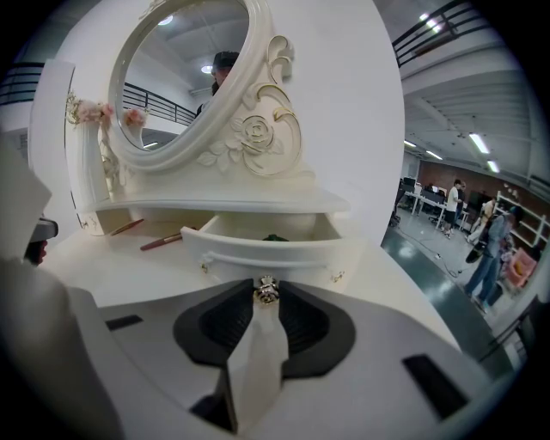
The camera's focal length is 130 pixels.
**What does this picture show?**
A wide-angle gripper view of an ornate white dressing table with an oval mirror, with people and desks in a large room behind it.

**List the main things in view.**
Dressing table, mirror, drawer, flowers, pen-like sticks, gripper, people, desks

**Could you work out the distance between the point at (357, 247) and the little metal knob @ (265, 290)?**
3.5in

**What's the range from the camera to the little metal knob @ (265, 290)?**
3.9in from the camera.

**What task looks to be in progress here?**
The gripper seems to be opening or closing a drawer by its knob.

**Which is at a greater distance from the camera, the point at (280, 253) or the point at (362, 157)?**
Farther: the point at (362, 157)

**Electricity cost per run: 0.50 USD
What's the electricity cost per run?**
It's 0.50 USD per run.

